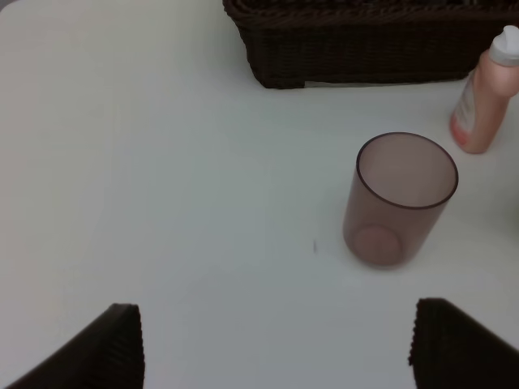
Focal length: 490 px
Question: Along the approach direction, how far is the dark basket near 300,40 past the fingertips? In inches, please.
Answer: About 15.2 in.

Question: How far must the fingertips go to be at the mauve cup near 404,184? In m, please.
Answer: 0.276 m from the fingertips.

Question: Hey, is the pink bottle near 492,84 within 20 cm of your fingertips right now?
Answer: No

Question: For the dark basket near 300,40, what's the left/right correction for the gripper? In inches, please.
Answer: Roughly 1.3 in to the right.

